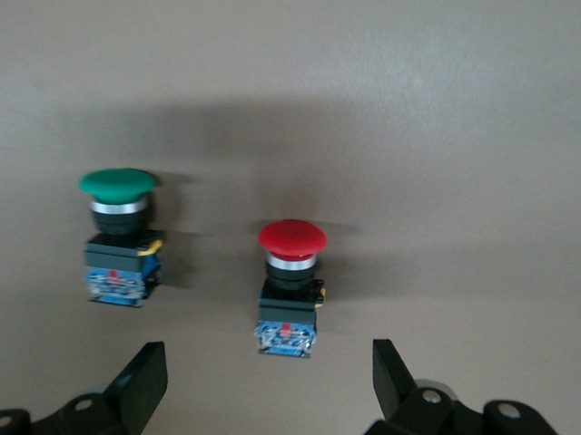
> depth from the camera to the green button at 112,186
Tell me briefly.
Depth: 0.195 meters.
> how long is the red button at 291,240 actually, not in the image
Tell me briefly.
0.040 meters end to end.
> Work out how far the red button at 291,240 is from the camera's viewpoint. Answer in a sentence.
It's about 0.200 meters away.
